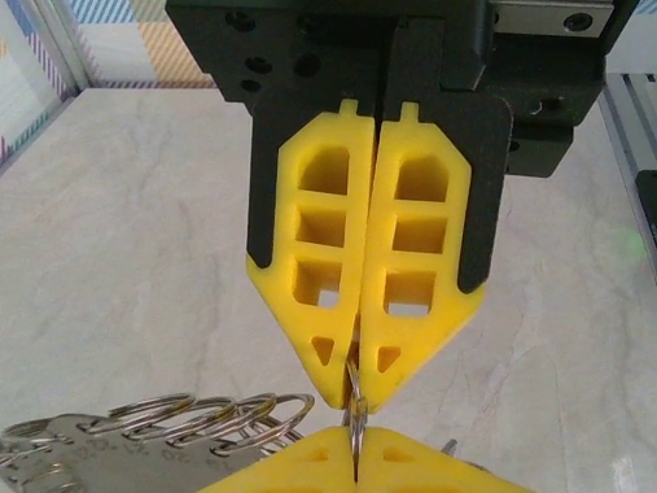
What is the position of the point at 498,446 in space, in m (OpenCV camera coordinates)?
(0.115, 0.135, 0.333)

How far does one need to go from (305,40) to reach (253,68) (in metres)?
0.021

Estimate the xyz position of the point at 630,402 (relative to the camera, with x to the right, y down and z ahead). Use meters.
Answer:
(0.213, 0.110, 0.343)

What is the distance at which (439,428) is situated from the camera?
1.138ft

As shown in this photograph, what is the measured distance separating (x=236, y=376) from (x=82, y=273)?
0.677ft

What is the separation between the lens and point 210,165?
59.8 cm

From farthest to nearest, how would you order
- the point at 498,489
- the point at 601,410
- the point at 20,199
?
the point at 20,199
the point at 601,410
the point at 498,489

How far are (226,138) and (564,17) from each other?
56.2 centimetres

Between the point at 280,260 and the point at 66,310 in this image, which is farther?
the point at 66,310

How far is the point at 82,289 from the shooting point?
18.87 inches

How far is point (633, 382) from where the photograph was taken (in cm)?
35.4

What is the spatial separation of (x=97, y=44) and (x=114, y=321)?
50.9cm

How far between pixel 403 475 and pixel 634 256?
1.470 ft

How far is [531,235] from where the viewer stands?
0.466 m

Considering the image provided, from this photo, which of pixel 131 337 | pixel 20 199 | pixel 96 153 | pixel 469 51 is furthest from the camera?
pixel 96 153

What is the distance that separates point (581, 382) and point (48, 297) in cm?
46.1

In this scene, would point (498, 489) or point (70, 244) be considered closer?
point (498, 489)

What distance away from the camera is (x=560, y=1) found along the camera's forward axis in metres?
0.106

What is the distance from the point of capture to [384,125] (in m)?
0.104

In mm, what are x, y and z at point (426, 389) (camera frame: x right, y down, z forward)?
(73, 106, 369)

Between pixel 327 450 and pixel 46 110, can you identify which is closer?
pixel 327 450

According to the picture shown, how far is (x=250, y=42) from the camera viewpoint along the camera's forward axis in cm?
12.0

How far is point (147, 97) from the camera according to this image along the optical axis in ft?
2.397
